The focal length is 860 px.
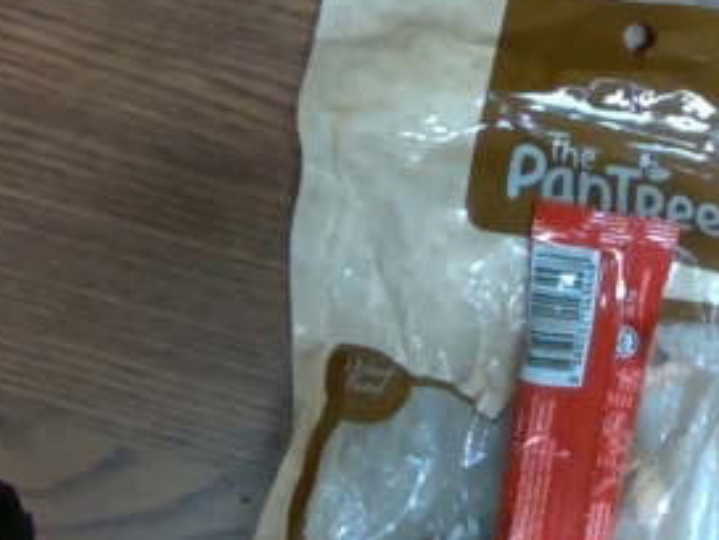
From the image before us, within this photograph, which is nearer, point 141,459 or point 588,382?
point 588,382

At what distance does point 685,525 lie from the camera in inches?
8.51

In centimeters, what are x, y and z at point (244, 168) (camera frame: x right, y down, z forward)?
(-2.9, -2.7, 23.0)

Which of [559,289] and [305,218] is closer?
[559,289]

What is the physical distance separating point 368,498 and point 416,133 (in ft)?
0.32

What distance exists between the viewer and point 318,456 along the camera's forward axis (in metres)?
0.23

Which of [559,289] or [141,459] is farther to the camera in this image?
[141,459]

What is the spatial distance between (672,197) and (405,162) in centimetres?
6.3

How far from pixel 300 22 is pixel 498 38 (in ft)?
0.17

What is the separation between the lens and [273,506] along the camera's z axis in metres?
0.23

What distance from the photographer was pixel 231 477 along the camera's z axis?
0.829ft

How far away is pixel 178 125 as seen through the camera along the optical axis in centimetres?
22.9

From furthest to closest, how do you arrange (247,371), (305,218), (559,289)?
(247,371) > (305,218) > (559,289)

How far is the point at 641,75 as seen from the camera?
7.73 inches

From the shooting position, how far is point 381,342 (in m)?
0.22

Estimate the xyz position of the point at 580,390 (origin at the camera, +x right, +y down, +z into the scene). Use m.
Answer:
(0.052, 0.028, 0.197)

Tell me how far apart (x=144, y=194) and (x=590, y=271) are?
119mm

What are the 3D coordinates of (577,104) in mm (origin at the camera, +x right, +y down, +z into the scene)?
(52, -39, 196)

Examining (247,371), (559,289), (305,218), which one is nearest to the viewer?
(559,289)

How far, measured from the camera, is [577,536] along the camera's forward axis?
20.4 centimetres

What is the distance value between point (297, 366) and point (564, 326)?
0.07 metres

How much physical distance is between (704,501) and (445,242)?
98 mm

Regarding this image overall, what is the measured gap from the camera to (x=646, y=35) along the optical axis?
200 mm
